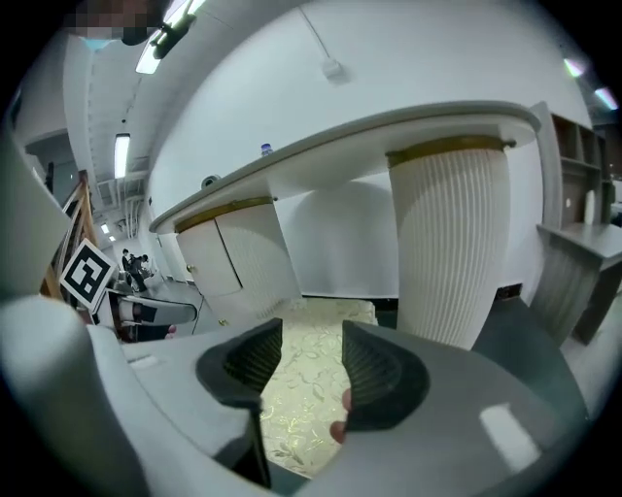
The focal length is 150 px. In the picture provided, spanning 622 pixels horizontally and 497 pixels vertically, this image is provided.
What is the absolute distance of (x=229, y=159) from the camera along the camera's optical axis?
0.951 metres

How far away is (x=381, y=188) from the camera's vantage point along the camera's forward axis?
0.679m

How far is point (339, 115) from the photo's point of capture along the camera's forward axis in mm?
625

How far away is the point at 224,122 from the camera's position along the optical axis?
852 millimetres

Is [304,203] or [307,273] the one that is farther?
[307,273]

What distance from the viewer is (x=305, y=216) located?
89.0 cm

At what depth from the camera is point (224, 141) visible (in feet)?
2.981

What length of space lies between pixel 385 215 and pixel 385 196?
0.338 ft

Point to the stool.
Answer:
[301, 387]

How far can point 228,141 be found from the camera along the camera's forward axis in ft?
2.946

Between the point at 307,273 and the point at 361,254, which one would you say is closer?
the point at 361,254

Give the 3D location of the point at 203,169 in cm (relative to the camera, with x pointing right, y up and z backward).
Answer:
(-99.3, 69.1, -108.5)

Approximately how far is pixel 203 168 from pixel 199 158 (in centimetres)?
12.2

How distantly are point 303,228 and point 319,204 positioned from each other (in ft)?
0.619

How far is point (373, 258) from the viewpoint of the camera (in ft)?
2.751

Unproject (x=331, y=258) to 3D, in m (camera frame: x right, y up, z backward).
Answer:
(0.130, -0.092, -0.938)

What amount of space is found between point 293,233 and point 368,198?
51.7cm

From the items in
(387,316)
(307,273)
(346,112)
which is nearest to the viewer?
(346,112)
